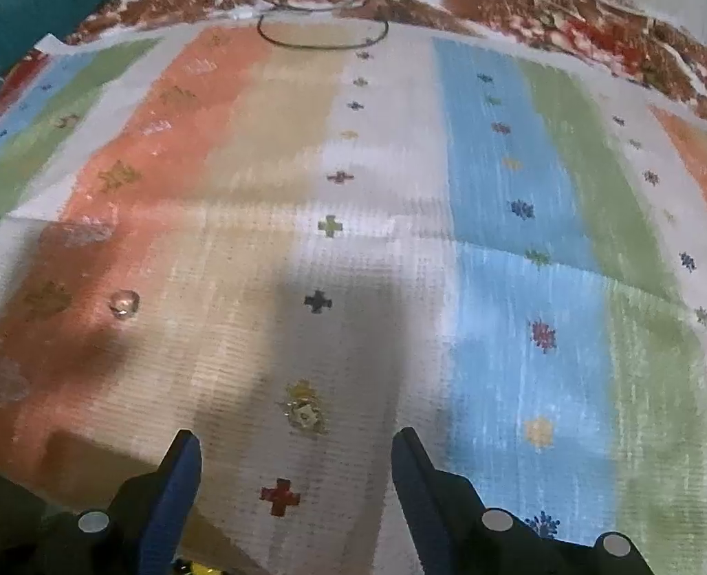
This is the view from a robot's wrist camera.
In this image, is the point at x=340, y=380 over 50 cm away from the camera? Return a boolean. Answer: false
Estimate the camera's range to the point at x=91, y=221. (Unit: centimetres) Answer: around 28.6 cm
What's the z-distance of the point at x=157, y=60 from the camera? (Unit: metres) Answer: around 0.451 m
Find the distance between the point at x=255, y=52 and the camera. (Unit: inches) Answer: around 17.7 in
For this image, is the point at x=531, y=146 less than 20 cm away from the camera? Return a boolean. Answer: false
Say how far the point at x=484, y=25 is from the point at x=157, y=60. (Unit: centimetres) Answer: around 48.1 cm
